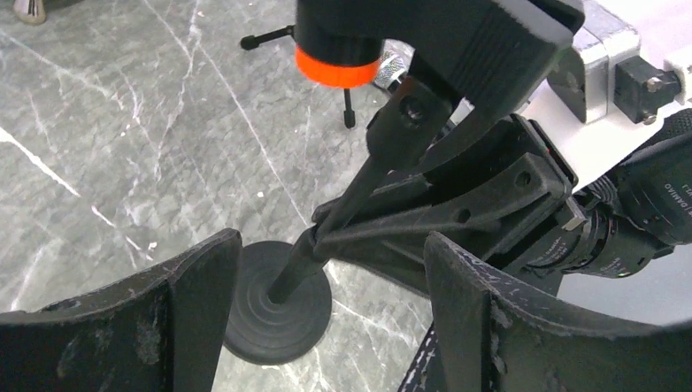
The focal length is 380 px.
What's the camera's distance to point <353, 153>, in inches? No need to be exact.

Looks like 19 inches.

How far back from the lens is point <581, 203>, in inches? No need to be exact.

The depth is 8 inches.

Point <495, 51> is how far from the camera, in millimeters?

I'd say 95 millimeters.

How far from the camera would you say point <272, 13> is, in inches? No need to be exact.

Maybe 21 inches.

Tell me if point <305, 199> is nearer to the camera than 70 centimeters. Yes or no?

Yes

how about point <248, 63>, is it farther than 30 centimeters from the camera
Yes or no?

Yes

